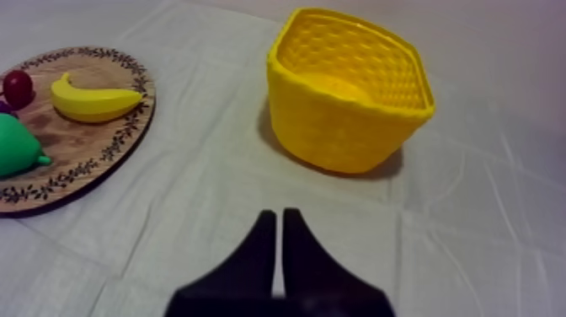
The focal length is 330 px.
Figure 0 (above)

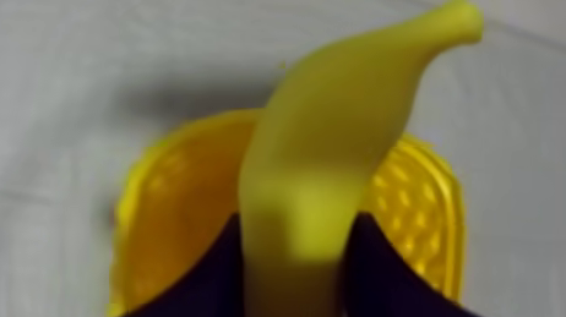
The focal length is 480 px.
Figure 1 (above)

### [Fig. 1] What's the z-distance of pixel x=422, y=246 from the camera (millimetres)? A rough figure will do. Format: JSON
{"result_mm": 270}

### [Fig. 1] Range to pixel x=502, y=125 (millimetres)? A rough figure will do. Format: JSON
{"result_mm": 372}

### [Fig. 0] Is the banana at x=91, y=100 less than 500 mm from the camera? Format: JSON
{"result": true}

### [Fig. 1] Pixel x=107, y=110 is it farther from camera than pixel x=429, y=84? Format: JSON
{"result": false}

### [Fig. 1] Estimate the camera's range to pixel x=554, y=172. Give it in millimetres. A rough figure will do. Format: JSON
{"result_mm": 377}

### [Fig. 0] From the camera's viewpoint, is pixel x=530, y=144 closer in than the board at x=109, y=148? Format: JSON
{"result": false}

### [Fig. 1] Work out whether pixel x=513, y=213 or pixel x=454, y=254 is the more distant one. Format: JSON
{"result": "pixel x=513, y=213"}

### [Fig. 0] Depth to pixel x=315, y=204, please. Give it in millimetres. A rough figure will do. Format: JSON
{"result_mm": 328}

